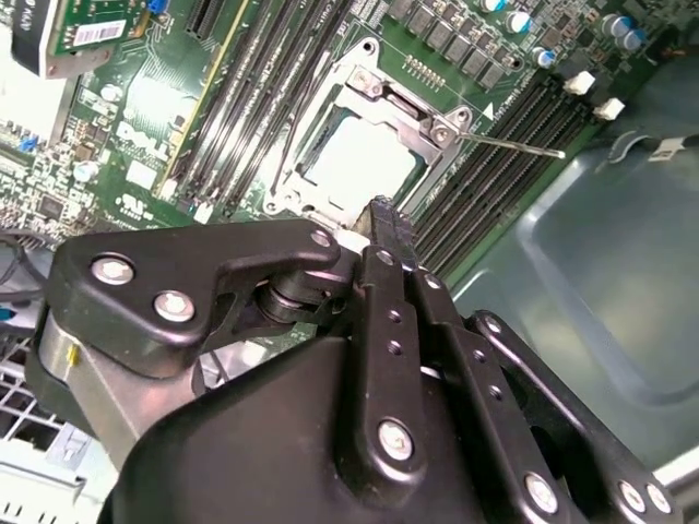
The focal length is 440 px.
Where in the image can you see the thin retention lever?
[513,145]

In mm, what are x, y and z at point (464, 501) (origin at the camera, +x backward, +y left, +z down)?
(-66, -18, 37)

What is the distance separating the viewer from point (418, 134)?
0.210 m

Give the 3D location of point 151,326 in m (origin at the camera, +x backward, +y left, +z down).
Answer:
(-0.065, 0.029, 0.010)

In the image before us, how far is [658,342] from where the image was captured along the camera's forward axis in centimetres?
14.6

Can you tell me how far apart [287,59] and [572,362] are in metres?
0.178

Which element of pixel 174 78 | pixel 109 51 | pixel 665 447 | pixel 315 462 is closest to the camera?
pixel 315 462

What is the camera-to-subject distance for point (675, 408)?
0.426 ft

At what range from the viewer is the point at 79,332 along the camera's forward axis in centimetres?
6.8

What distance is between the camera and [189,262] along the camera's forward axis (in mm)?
81

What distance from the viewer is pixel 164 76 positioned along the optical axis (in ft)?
0.662

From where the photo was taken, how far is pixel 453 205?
236 millimetres

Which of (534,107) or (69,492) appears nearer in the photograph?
(534,107)

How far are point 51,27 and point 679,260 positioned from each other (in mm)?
221

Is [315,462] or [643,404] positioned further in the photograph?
[643,404]

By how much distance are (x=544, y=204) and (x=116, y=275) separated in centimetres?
22.0

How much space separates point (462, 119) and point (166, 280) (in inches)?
7.09

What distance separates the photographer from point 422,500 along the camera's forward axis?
6.3cm
